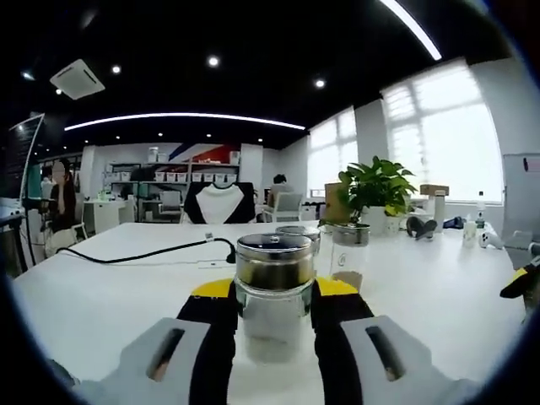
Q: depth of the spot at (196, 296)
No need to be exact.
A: That's 8 cm.
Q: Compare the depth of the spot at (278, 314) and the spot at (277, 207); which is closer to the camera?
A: Pretty sure it's the spot at (278, 314).
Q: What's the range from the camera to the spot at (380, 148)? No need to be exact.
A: It's about 227 cm away.
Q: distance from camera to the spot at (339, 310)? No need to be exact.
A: The spot at (339, 310) sits about 6 cm away.
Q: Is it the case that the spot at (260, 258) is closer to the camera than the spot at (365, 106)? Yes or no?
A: yes
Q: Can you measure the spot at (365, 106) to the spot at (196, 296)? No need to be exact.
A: 327 cm
